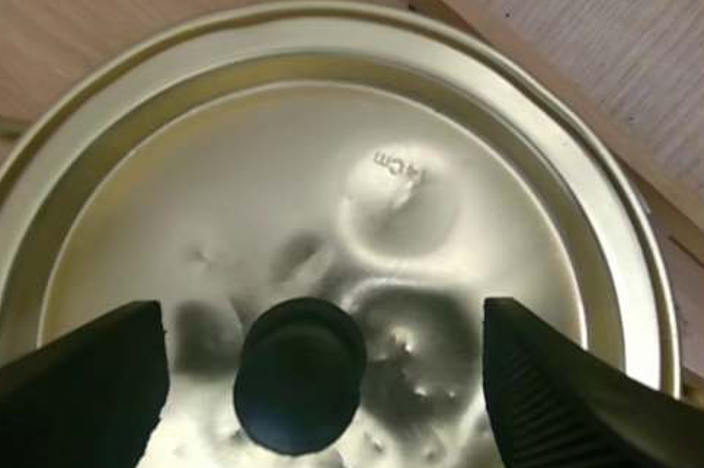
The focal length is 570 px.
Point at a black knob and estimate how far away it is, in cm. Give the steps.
Position in the image: (298, 375)
Edges: (284, 453), (316, 298)
Apparent size = sqrt((316 - 284)^2 + (453 - 298)^2) = 158 px
Actual size ≈ 2.9 cm
Distance from the camera = focal length * actual size / apparent size = 570 * 2.9 / 158 = 10.5 cm
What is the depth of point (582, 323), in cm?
13.7
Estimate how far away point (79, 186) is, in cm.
13.6
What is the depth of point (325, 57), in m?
0.138
